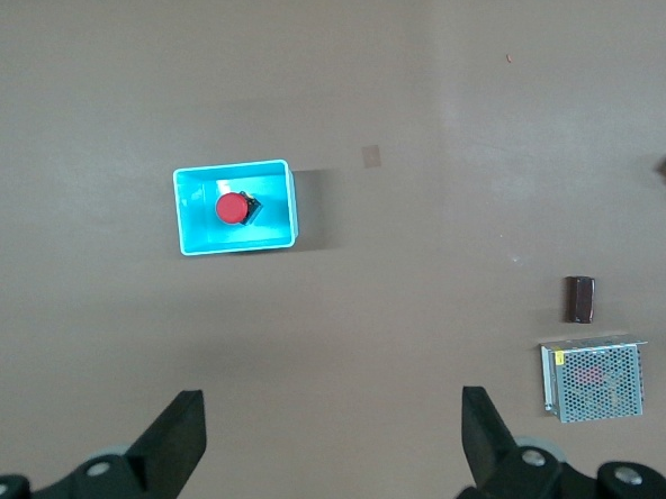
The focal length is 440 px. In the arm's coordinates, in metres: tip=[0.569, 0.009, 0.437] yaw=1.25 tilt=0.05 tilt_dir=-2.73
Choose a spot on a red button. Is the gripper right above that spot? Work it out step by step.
Red button: pixel (231, 207)
Where the gripper would land: (367, 262)
Error right in the image ≈ -0.162 m
Error up in the image ≈ 0.079 m
Image right, in the arm's axes = (cos(yaw), sin(yaw)) = (cos(1.25), sin(1.25)) = (0.315, 0.949)
Image up, in the arm's axes = (-sin(yaw), cos(yaw)) = (-0.949, 0.315)
Move = error right × image right + error up × image up = -0.162 × (0.315, 0.949) + 0.079 × (-0.949, 0.315) = (-0.126, -0.129) m
Goal = tip + move = (0.569, 0.009) + (-0.126, -0.129) = (0.443, -0.120) m
Length of the move = √((-0.126)² + (-0.129)²) = 0.180 m
Lined up (within 0.02 m)? 0.180 ≥ 0.02, so no
